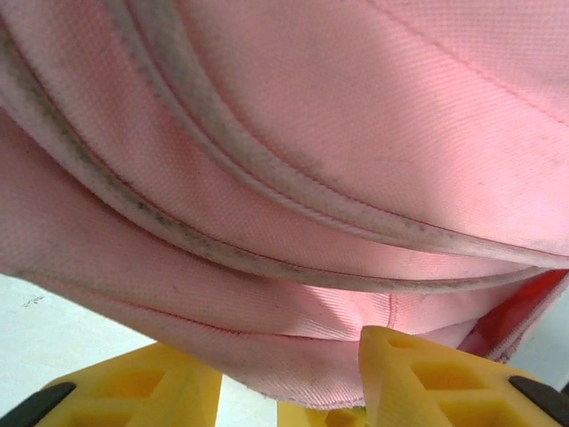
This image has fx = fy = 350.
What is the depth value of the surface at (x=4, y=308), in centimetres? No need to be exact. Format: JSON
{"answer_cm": 12}
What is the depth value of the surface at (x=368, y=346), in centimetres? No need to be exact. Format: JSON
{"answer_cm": 8}
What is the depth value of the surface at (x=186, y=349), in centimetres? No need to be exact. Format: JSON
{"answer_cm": 7}
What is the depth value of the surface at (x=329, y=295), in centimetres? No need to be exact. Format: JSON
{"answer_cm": 10}
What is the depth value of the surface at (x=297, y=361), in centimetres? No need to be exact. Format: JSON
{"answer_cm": 9}
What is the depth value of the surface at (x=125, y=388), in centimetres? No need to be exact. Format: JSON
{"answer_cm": 7}
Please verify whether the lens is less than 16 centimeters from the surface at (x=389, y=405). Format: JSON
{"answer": true}
